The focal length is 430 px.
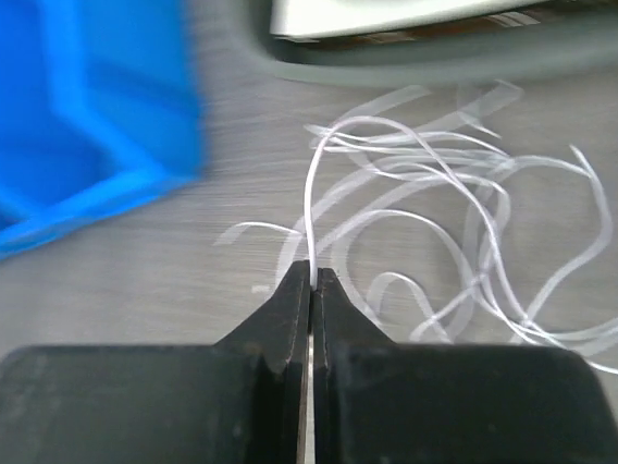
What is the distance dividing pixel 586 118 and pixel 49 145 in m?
0.40

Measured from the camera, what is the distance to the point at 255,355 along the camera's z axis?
0.136 ft

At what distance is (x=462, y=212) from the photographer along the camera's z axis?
238 mm

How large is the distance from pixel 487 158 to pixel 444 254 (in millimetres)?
59

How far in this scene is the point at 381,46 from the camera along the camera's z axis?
0.753ft

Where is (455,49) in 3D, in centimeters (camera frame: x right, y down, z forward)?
(7.5, -9.3, 21.3)

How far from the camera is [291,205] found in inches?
11.85

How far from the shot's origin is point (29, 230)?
389mm

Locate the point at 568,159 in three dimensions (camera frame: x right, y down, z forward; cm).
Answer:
(13.2, -3.7, 21.0)

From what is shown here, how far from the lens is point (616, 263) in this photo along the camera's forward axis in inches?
7.86

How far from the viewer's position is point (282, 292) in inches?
4.38

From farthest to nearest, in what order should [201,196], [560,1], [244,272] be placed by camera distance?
[201,196], [244,272], [560,1]

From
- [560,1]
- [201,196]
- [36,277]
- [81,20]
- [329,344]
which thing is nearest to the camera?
[329,344]

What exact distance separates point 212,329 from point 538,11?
0.974 ft

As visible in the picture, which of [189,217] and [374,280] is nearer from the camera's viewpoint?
[374,280]

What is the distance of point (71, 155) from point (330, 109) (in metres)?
0.25

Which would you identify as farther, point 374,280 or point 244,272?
point 244,272

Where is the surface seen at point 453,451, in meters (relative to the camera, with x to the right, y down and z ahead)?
(0.010, 0.015, 0.030)

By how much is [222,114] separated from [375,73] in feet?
0.56

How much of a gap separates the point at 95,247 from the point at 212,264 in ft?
0.52

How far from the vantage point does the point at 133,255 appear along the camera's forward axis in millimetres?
393

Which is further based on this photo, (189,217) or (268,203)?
(189,217)

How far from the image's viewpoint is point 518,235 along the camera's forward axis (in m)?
0.22
